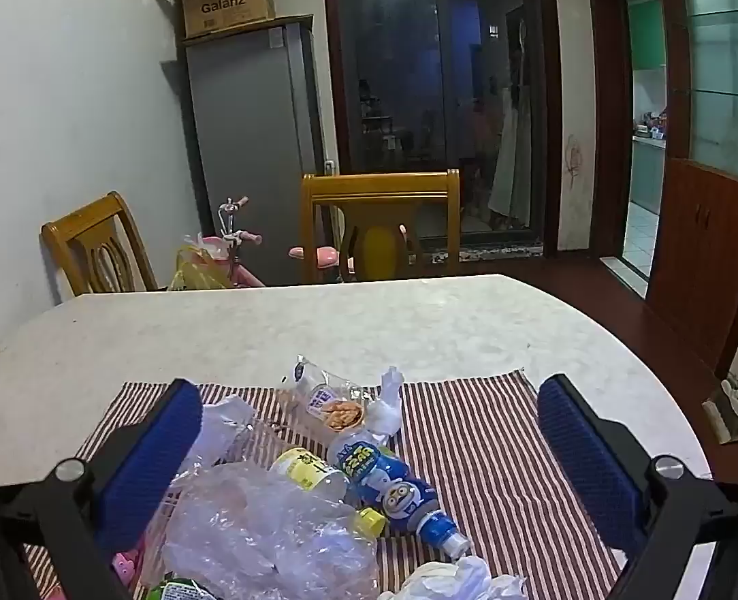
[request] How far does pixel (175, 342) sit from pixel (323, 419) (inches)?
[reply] 15.1 inches
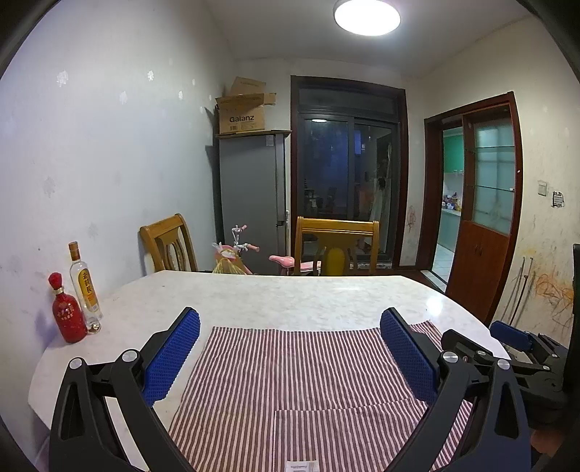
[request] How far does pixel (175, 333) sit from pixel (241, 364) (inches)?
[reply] 15.3 inches
